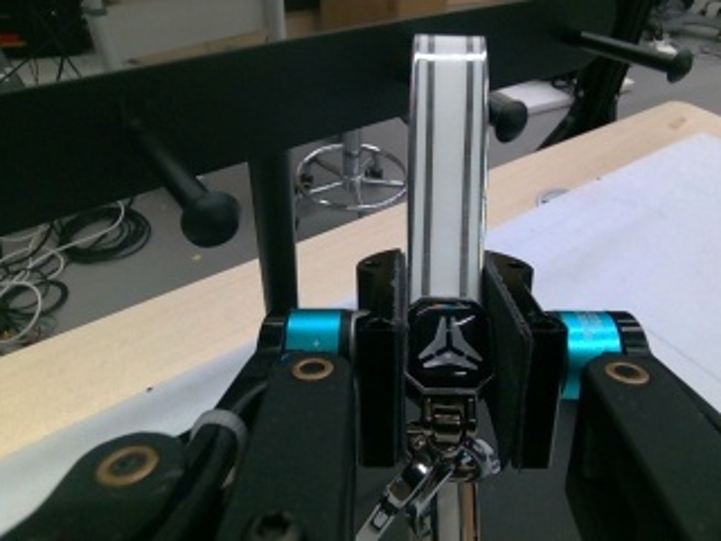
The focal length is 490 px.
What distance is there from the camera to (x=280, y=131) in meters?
0.117

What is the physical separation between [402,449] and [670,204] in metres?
0.434

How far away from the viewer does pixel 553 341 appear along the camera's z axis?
7.1cm

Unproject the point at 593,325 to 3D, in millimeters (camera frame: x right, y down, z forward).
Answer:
(36, 9, 74)

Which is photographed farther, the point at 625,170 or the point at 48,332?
the point at 48,332

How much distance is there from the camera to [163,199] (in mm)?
1576

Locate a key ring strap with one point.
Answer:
(449, 170)

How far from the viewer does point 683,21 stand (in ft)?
9.916

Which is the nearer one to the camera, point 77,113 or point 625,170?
point 77,113

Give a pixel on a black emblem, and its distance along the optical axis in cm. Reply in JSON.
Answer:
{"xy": [449, 343], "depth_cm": 8.9}

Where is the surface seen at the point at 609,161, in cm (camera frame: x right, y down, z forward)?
(26.6, -11.7, 50.4)

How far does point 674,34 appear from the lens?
119.32 inches

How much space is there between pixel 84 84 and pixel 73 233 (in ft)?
5.120

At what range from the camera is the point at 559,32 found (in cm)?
15.0

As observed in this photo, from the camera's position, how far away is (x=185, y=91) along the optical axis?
10.2 cm

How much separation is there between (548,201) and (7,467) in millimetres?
398

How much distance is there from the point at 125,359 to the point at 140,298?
3.500ft

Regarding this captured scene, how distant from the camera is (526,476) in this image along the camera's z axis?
0.770 ft

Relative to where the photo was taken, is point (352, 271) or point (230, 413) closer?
point (230, 413)
